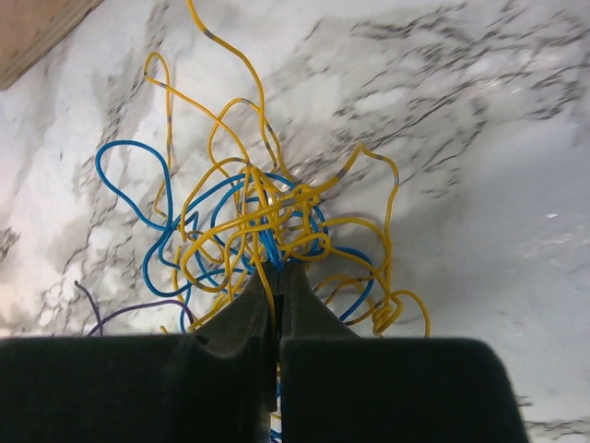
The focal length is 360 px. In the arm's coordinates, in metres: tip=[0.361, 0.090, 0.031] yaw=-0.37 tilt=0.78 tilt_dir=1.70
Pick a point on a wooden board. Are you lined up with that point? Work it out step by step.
Wooden board: pixel (33, 25)
Going straight down, the gripper lands at: (299, 260)
Error right in the image ≈ -0.138 m
Error up in the image ≈ 0.113 m
Image right, in the arm's axes = (cos(yaw), sin(yaw)) = (cos(-0.37), sin(-0.37)) = (0.932, -0.362)
Image up, in the arm's axes = (-sin(yaw), cos(yaw)) = (0.362, 0.932)
Move = error right × image right + error up × image up = -0.138 × (0.932, -0.362) + 0.113 × (0.362, 0.932) = (-0.088, 0.155) m
Goal = tip + move = (0.361, 0.090) + (-0.088, 0.155) = (0.273, 0.245) m
Length of the move = √((-0.088)² + 0.155²) = 0.178 m
Lined up (within 0.02 m)? 0.178 ≥ 0.02, so no
